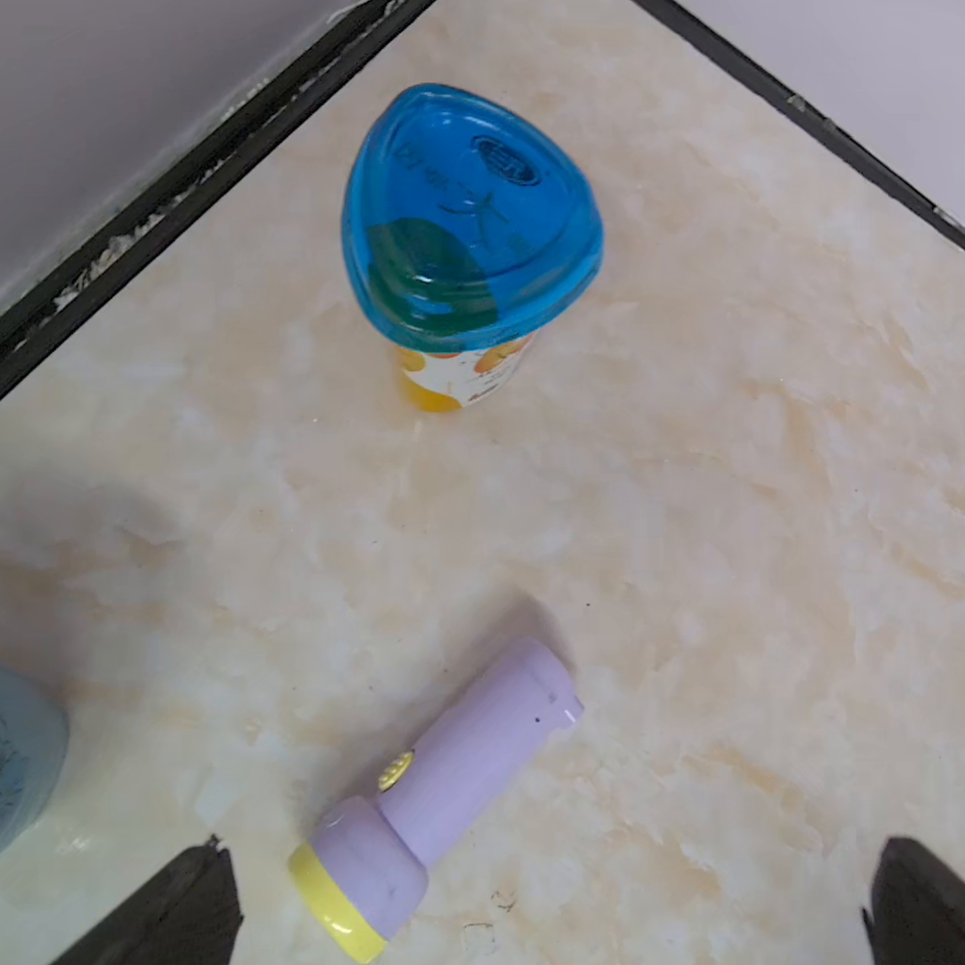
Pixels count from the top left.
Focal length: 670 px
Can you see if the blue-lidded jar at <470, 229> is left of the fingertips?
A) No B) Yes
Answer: B
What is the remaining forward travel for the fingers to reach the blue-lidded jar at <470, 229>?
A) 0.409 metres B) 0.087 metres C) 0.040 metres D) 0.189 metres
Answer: D
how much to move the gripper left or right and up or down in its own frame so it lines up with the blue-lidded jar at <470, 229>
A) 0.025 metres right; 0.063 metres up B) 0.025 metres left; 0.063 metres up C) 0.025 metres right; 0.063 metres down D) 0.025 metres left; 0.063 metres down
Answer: B
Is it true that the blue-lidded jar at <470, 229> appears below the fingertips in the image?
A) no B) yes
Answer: A
